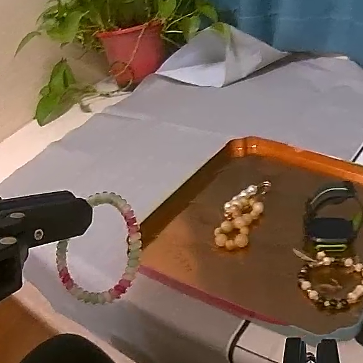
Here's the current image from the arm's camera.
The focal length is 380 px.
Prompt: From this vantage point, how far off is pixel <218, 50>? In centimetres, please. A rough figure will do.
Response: 78

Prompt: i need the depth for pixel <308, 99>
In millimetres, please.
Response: 662

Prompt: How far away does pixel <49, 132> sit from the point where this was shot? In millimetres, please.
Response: 758

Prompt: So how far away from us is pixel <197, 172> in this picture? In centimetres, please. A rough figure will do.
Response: 48

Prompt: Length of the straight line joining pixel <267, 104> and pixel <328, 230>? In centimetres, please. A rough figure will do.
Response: 36

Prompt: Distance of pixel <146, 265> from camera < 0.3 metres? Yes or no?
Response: No.

